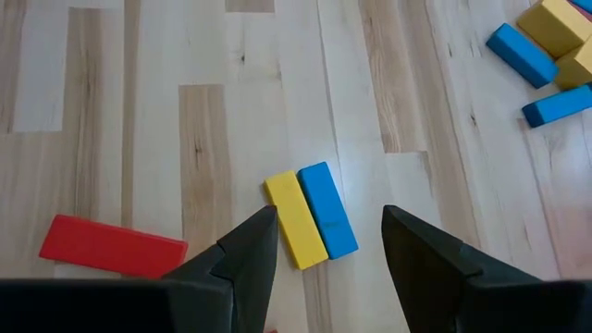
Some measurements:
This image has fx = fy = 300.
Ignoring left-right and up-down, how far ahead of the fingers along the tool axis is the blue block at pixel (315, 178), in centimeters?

Roughly 12.7 cm ahead of the tips.

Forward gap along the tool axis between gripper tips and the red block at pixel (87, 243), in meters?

Roughly 0.076 m ahead of the tips.

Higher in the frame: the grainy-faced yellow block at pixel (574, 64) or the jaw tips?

The grainy-faced yellow block at pixel (574, 64) is higher in the frame.

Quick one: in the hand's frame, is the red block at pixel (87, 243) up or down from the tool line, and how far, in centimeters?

In gripper coordinates, the vertical correction needed to align with the red block at pixel (87, 243) is 6.4 cm down.

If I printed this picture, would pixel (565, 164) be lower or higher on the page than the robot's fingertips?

In the picture, pixel (565, 164) appears higher than the robot's fingertips.

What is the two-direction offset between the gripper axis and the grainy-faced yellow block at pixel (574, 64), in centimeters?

Move the gripper 26.9 cm right and 4.8 cm up.

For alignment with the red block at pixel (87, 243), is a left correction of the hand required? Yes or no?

yes

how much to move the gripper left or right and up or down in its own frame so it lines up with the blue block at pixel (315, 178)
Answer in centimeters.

To line the gripper up with the blue block at pixel (315, 178) in its own frame, it should move 0.2 cm right and 3.7 cm down.

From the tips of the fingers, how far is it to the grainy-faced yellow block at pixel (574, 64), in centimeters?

Something like 35.5 cm.

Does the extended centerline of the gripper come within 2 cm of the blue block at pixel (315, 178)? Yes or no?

no

